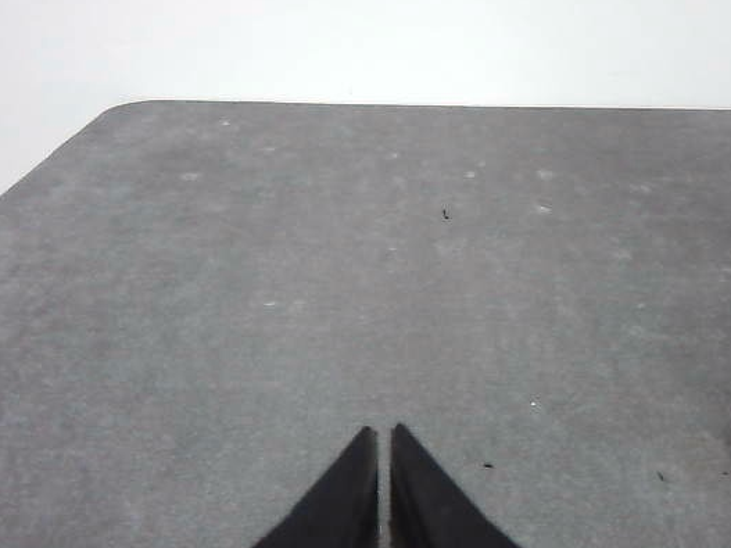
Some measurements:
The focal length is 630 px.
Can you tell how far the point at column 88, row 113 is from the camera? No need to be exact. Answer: About 0.72 meters
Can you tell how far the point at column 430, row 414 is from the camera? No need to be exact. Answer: About 0.29 meters
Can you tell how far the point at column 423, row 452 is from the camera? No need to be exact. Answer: About 0.11 meters
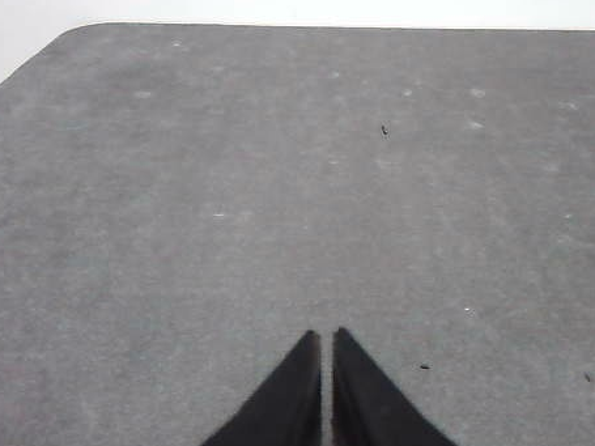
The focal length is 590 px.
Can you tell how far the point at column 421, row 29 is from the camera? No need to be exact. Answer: About 0.70 meters
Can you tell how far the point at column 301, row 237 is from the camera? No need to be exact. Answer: About 0.35 meters
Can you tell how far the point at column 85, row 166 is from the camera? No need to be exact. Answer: About 0.43 meters
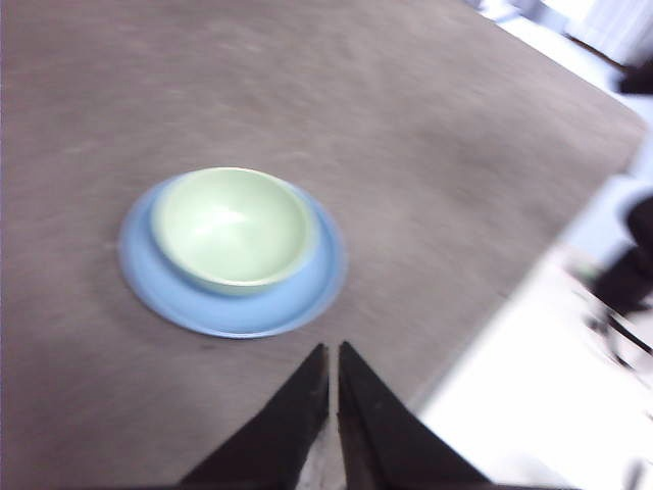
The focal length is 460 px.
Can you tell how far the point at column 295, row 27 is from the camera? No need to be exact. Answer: About 0.78 meters
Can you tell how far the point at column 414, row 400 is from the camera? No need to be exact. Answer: About 0.41 meters
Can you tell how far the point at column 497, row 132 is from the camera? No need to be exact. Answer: About 0.72 meters
